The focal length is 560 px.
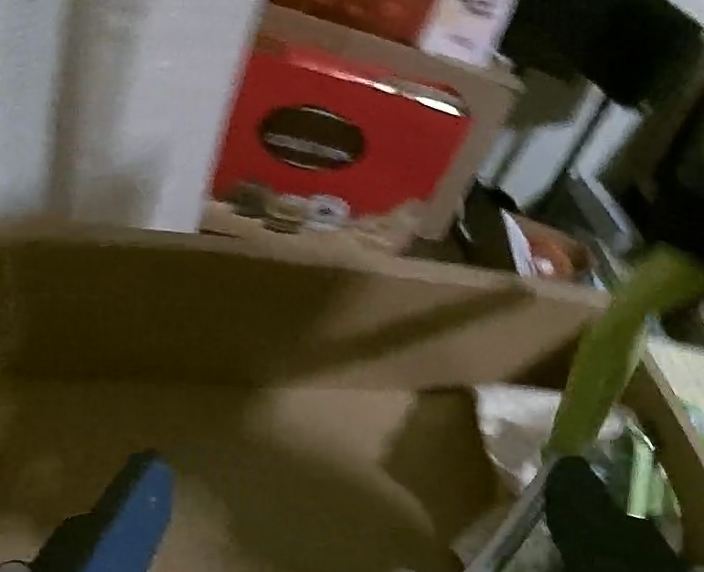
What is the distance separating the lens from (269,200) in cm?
64.8

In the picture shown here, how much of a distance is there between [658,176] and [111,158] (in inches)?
47.03

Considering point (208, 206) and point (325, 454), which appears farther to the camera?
point (208, 206)

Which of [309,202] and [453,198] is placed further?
[453,198]

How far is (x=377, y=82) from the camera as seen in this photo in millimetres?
568

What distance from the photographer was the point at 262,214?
0.66 meters

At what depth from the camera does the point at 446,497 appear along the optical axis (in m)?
0.29

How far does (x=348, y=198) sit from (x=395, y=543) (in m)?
0.46

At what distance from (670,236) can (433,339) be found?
0.20 meters

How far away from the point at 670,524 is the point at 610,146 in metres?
1.13

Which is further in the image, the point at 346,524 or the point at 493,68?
the point at 493,68

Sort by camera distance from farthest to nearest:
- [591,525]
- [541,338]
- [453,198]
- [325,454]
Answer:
[453,198], [541,338], [325,454], [591,525]

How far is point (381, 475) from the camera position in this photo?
289 millimetres

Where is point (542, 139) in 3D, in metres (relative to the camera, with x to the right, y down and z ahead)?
(0.421, -0.328, 1.173)

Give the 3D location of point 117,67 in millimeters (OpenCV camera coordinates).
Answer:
(-104, -98, 223)

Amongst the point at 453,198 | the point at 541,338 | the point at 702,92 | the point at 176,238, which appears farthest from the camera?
the point at 702,92

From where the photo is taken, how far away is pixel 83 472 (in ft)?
0.76

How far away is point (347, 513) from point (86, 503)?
0.418ft

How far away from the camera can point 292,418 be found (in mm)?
297

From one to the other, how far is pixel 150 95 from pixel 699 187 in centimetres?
22.3

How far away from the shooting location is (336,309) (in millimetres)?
279

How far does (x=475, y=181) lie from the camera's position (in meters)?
1.14

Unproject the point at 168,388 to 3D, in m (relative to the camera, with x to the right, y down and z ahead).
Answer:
(-0.097, 0.054, 0.284)
